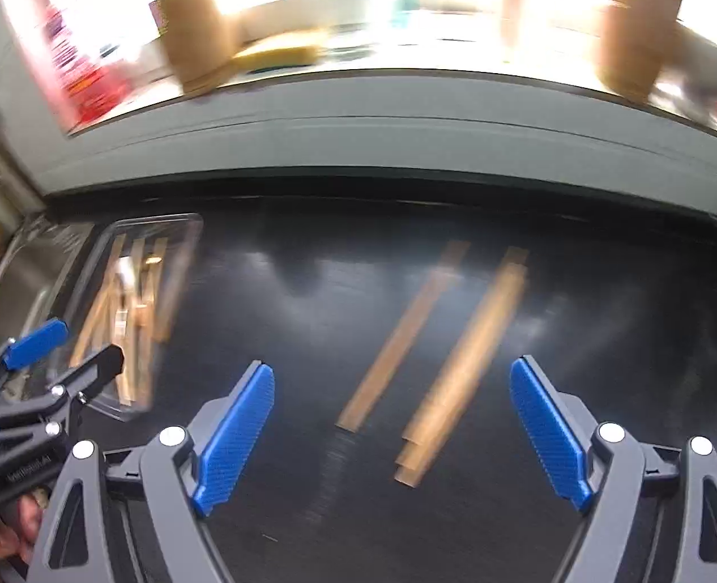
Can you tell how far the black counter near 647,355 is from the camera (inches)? 10.7
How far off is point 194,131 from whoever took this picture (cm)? 39.8
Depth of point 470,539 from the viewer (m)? 0.231
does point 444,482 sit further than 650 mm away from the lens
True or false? False
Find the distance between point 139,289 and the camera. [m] 0.411
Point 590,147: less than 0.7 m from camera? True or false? True
